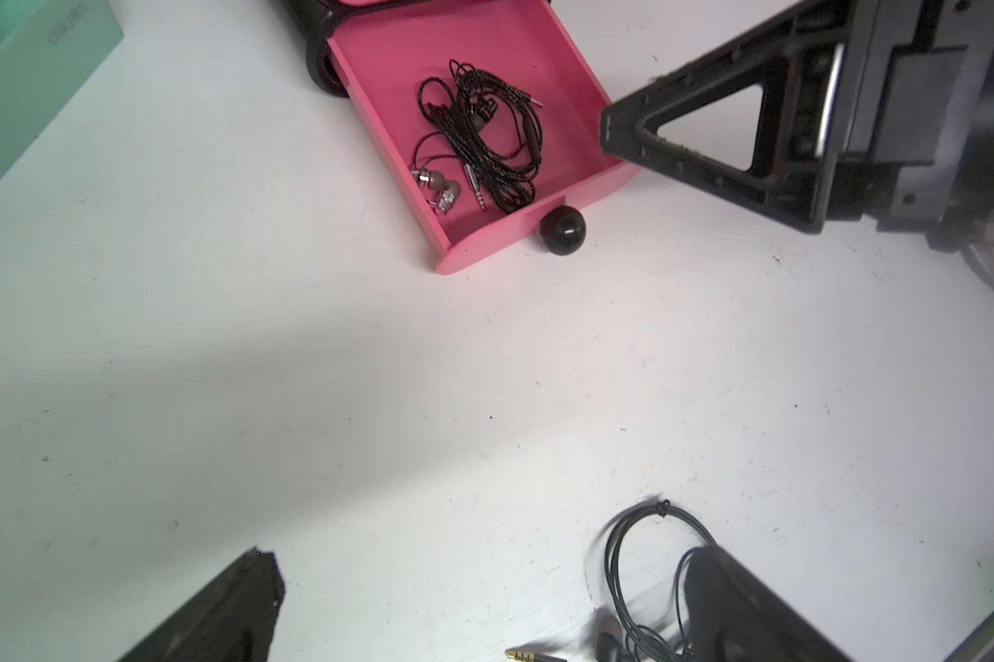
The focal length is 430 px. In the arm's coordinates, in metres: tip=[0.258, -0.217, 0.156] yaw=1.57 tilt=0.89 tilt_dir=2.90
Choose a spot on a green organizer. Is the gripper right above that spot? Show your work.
Green organizer: pixel (14, 56)
Where the gripper would land: (407, 536)
Gap right in the picture ≈ -0.213 m
Gap up in the picture ≈ 0.209 m
Picture right, in the arm's axes = (cos(yaw), sin(yaw)) = (cos(1.57), sin(1.57)) = (0.001, 1.000)
Picture up, in the arm's axes = (-sin(yaw), cos(yaw)) = (-1.000, 0.001)
Move = gap right * picture right + gap up * picture up = -0.213 * (0.001, 1.000) + 0.209 * (-1.000, 0.001) = (-0.209, -0.213) m
Goal = tip + move = (0.258, -0.217) + (-0.209, -0.213) = (0.049, -0.430) m
Distance to move = sqrt((-0.209)^2 + (-0.213)^2) = 0.298 m
Lined up (within 0.02 m)? 0.298 >= 0.02, so no
